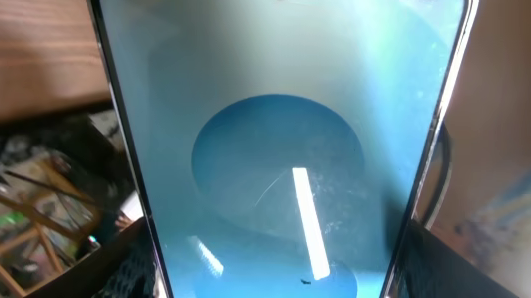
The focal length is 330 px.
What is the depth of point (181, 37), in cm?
6.5
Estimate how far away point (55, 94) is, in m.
0.430
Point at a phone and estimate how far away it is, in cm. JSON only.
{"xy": [282, 56], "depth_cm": 6.6}
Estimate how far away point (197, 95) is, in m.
0.070
